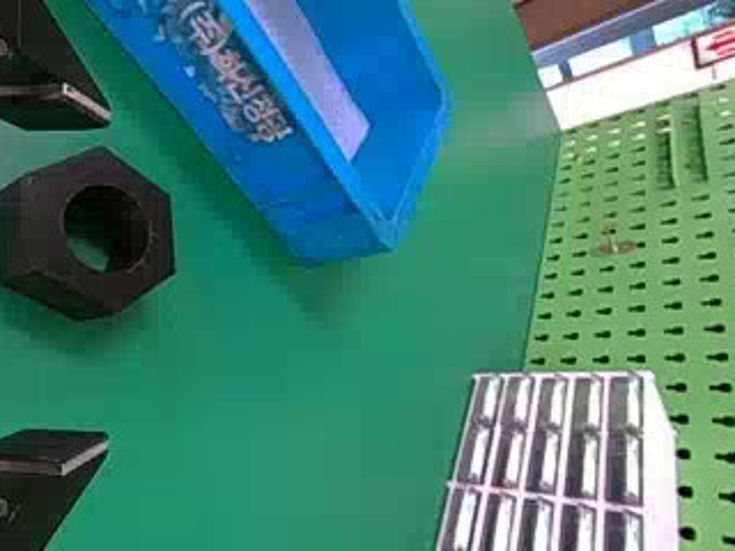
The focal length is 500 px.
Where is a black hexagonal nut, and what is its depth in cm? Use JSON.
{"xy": [90, 189], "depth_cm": 29.4}
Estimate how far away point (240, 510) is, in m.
0.387
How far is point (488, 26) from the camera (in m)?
0.962
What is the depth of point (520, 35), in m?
1.112
